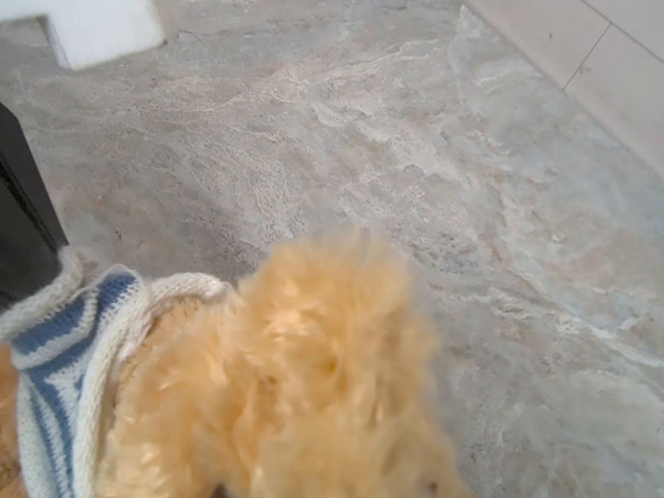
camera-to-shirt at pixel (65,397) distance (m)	0.157
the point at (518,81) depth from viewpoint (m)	0.560
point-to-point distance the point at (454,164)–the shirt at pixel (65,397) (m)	0.392
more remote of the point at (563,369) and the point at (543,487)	point at (563,369)
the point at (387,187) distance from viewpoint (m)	0.428
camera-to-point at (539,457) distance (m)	0.330
